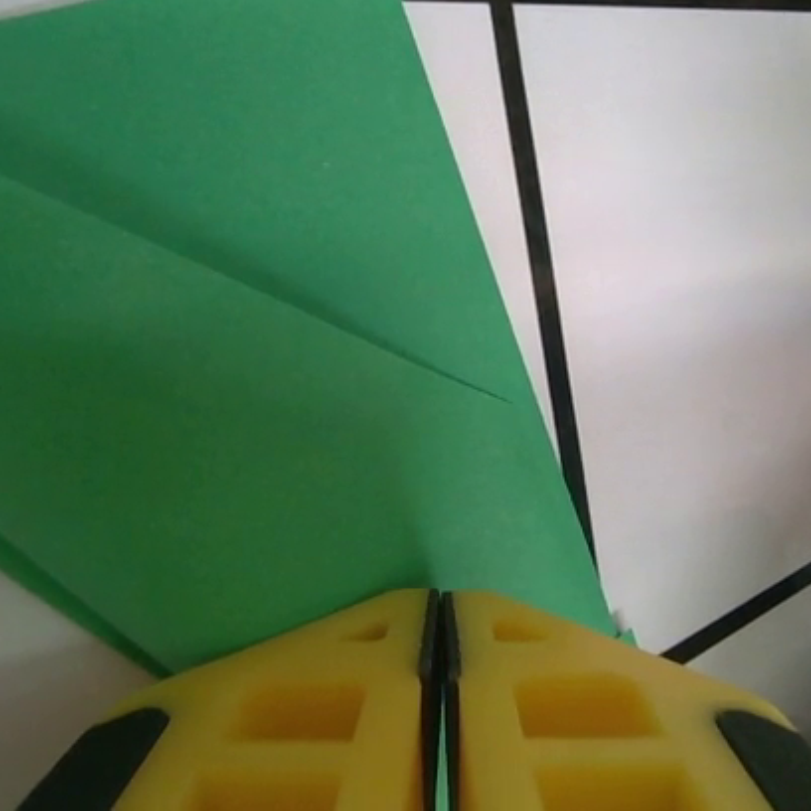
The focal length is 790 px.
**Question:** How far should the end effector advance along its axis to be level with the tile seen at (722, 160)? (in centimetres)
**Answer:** The tile seen at (722, 160): 5.7 cm.

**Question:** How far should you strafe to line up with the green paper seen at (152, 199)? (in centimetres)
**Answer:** That's 2.9 cm to the left.

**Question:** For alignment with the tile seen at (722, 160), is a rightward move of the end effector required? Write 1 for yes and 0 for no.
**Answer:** 1

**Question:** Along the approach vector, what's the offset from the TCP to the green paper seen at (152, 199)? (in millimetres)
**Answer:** I'd say 6 mm.

